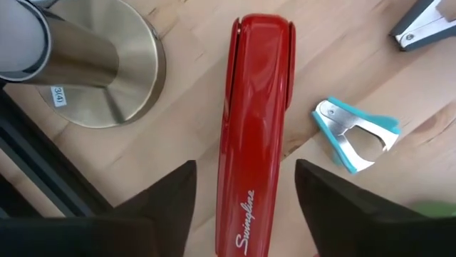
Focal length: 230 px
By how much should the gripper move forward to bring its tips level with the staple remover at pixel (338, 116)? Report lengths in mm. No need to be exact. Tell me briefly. Roughly 62 mm.
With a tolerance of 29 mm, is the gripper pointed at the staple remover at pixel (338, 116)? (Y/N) N
